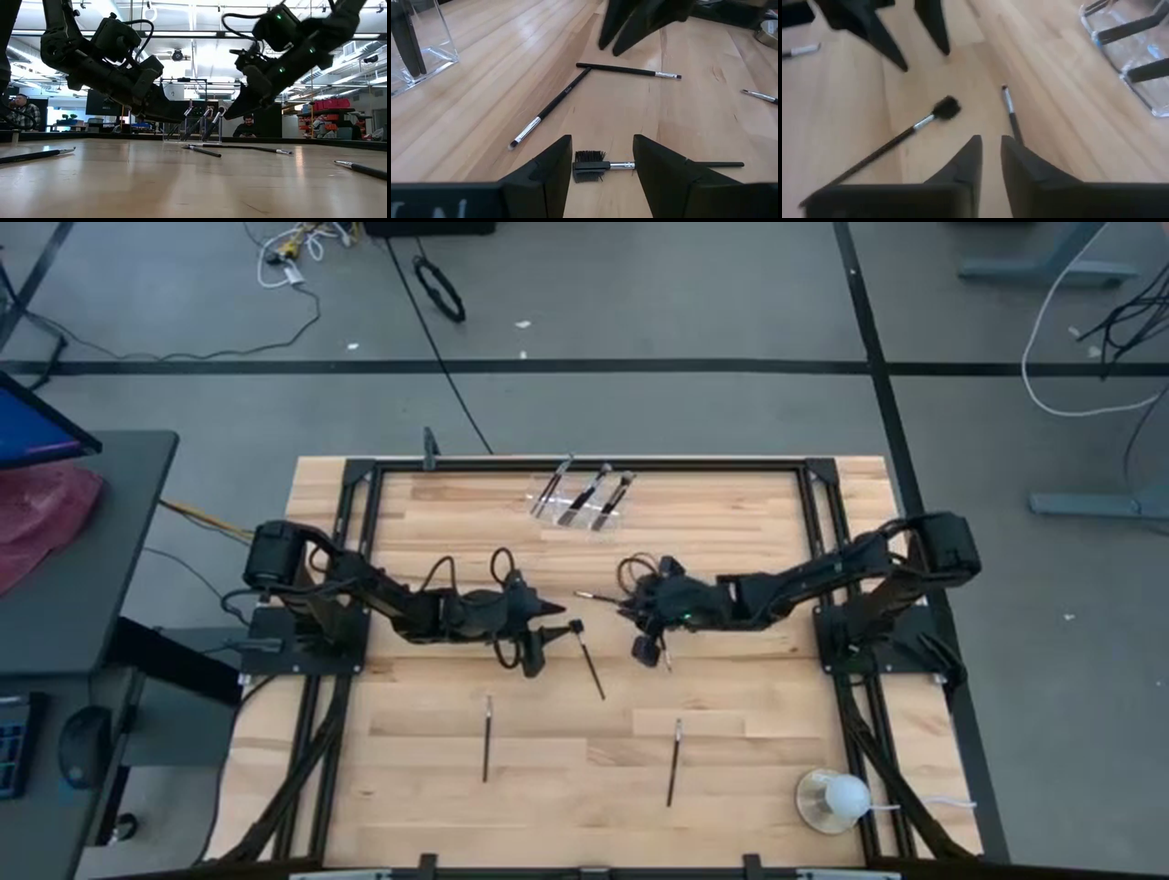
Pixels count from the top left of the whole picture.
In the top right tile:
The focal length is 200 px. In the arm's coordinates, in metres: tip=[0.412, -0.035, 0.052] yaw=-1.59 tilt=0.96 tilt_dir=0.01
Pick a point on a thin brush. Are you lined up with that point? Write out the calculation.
Thin brush: pixel (1010, 113)
Where the gripper would land, going straight down: (989, 176)
Offset right in the picture: about 0.023 m
Offset up in the picture: about 0.061 m
Picture right, in the arm's axes = (cos(yaw), sin(yaw)) = (cos(-1.59), sin(-1.59)) = (-0.019, -1.000)
Picture up, in the arm's axes = (-sin(yaw), cos(yaw)) = (1.000, -0.019)
Move = offset right * picture right + offset up * picture up = 0.023 * (-0.019, -1.000) + 0.061 * (1.000, -0.019) = (0.061, -0.024) m
Goal = tip + move = (0.412, -0.035) + (0.061, -0.024) = (0.473, -0.059) m
Length of the move = sqrt(0.061^2 + (-0.024)^2) = 0.066 m
Lined up (within 0.02 m)? 0.066 >= 0.02, so no
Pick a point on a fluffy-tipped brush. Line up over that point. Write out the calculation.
Fluffy-tipped brush: pixel (940, 111)
Where the gripper would land, going straight down: (989, 176)
Offset right in the picture: about -0.046 m
Offset up in the picture: about 0.062 m
Picture right, in the arm's axes = (cos(yaw), sin(yaw)) = (cos(-1.59), sin(-1.59)) = (-0.019, -1.000)
Picture up, in the arm's axes = (-sin(yaw), cos(yaw)) = (1.000, -0.019)
Move = offset right * picture right + offset up * picture up = -0.046 * (-0.019, -1.000) + 0.062 * (1.000, -0.019) = (0.063, 0.045) m
Goal = tip + move = (0.412, -0.035) + (0.063, 0.045) = (0.475, 0.010) m
Length of the move = sqrt(0.063^2 + 0.045^2) = 0.077 m
Lined up before moving (within 0.02 m)? 0.077 >= 0.02, so no
